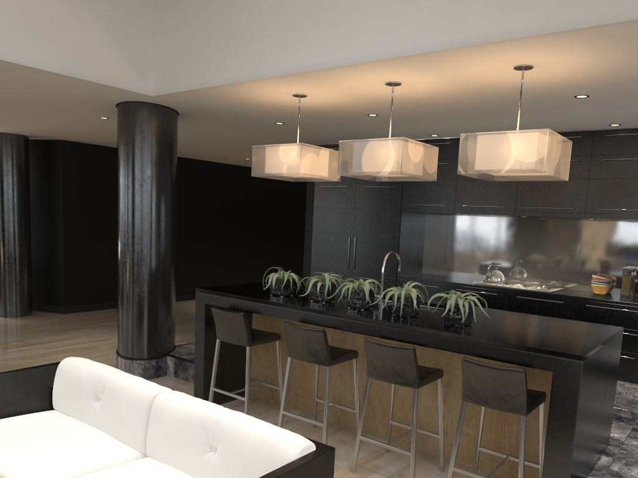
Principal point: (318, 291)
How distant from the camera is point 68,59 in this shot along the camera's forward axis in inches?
170

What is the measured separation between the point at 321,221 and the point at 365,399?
441cm

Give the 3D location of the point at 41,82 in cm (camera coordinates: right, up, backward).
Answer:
(-233, 175, -461)

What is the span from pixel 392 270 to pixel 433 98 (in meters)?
2.92

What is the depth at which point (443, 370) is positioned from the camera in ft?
13.2

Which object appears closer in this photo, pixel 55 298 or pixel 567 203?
pixel 567 203

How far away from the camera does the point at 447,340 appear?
3.35 metres

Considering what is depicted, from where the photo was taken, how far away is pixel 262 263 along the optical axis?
12364mm

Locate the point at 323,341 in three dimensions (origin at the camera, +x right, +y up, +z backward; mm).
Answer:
(28, -347, -3838)

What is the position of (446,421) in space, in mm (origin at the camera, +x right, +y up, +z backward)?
(935, -955, -4035)

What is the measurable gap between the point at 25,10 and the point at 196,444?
3.52m

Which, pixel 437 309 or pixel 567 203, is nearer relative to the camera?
pixel 437 309

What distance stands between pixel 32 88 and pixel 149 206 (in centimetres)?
140

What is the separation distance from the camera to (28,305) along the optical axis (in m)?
8.53

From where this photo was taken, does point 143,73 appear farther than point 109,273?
No

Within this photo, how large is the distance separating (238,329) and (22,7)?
2.85m

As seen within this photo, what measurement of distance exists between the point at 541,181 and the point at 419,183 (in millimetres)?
1449

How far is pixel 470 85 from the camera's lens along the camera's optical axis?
4.04m

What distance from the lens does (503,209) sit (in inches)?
243

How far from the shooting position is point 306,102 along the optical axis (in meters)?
4.90

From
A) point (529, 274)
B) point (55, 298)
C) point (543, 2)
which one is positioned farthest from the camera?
point (55, 298)

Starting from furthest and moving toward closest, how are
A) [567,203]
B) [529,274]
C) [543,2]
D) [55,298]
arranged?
[55,298]
[529,274]
[567,203]
[543,2]

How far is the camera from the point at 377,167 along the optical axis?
3.90 metres
